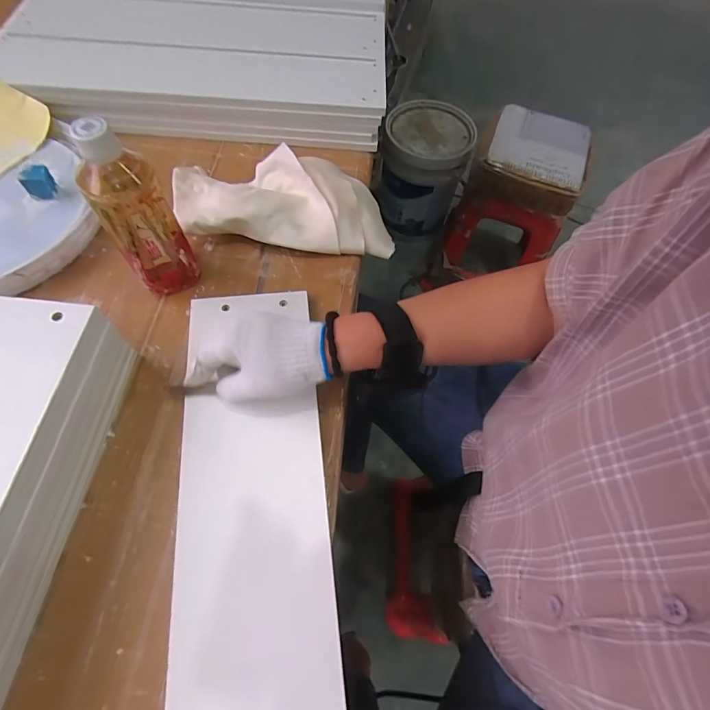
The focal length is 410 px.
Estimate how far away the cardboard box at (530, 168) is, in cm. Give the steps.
Edges: (479, 145), (585, 175)
Physical size ≈ 30.5 cm
Size in pixels = sqrt((585 - 479)^2 + (175 - 145)^2) = 110 px
Depth = focal length * physical size / size in pixels = 410 * 30.5 / 110 = 113.7 cm
